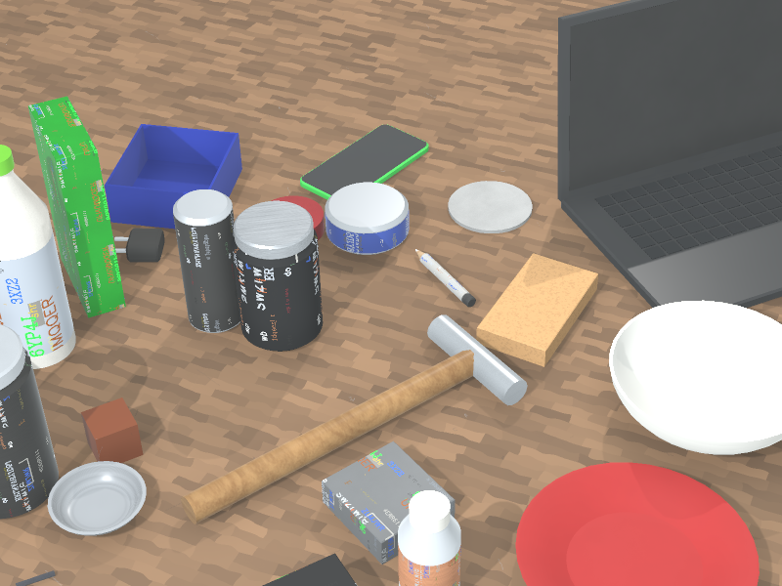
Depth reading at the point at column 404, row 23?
About 1.74m
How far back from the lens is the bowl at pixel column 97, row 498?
About 1.13m
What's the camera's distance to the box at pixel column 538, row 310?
About 1.27m
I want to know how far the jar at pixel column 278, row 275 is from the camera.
About 1.20m
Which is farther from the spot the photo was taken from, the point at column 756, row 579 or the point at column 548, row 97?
The point at column 548, row 97
